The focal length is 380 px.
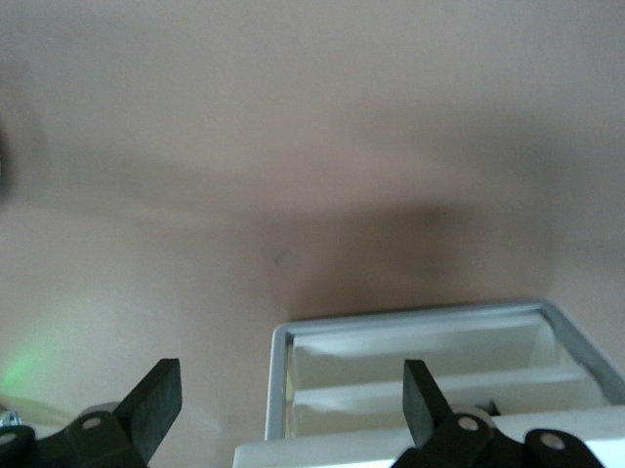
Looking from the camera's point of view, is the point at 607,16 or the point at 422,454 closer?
the point at 422,454

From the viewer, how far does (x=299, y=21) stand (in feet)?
0.849

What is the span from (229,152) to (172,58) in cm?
7.7

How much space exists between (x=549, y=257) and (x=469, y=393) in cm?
15.3

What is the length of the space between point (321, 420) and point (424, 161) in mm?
239

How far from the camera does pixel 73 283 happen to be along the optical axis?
370mm

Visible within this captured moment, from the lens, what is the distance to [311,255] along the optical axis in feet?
1.167

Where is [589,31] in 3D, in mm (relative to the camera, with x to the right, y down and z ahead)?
(192, -145, 264)

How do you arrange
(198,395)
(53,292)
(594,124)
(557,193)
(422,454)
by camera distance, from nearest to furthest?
(422,454)
(594,124)
(557,193)
(53,292)
(198,395)

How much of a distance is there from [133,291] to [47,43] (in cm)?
22.0

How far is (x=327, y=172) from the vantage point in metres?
0.314

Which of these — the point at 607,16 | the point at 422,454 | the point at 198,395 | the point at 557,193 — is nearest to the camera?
the point at 422,454

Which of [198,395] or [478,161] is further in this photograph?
[198,395]

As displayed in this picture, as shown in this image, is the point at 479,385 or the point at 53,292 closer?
the point at 479,385

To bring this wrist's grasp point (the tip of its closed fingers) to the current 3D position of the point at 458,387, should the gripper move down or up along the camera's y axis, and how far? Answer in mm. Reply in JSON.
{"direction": "down", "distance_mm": 63}

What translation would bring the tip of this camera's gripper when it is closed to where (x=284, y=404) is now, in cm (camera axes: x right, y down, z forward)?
(-1.5, 7.4, 14.5)

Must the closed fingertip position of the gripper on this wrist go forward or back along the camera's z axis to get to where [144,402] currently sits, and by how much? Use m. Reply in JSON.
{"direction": "back", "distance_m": 0.047}

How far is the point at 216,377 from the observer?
0.440 m

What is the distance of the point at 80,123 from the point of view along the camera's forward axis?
11.47 inches

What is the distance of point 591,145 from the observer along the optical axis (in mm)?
305

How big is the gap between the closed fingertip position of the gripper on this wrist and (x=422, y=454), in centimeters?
8.7

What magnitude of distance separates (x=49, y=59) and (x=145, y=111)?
0.070 metres

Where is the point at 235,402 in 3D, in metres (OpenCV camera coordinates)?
(-0.098, 0.202, 0.462)

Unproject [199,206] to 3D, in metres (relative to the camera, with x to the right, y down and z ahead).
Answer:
(-0.101, -0.028, 0.328)

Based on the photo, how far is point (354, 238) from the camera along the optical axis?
34.7 cm

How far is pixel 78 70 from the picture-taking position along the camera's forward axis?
0.272 meters

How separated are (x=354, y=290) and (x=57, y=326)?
1.036 feet
